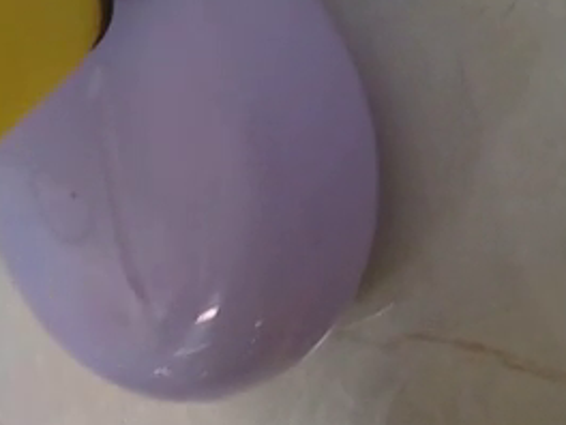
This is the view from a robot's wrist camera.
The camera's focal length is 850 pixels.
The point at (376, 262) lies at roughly 8.8 centimeters from the camera.
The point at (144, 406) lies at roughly 11.9 centimeters from the camera.
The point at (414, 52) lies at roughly 8.0 centimeters from the camera.
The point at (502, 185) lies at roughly 7.8 centimeters from the camera.
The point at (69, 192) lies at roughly 8.6 centimeters from the camera.
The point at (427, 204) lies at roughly 8.3 centimeters from the camera.
